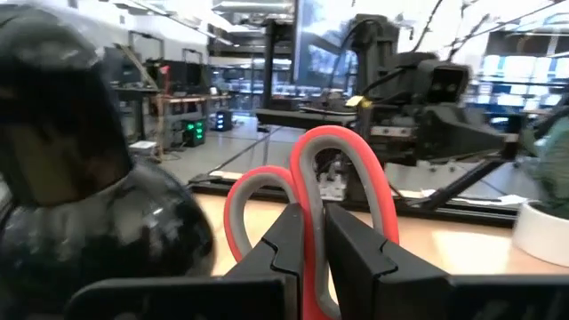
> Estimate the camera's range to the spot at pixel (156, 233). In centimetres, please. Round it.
16
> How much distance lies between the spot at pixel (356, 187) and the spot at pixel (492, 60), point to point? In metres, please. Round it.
5.20
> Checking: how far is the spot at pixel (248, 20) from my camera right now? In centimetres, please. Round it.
491
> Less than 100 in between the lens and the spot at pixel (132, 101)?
no
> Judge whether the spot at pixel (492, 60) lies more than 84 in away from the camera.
yes
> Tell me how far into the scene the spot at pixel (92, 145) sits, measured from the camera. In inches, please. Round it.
5
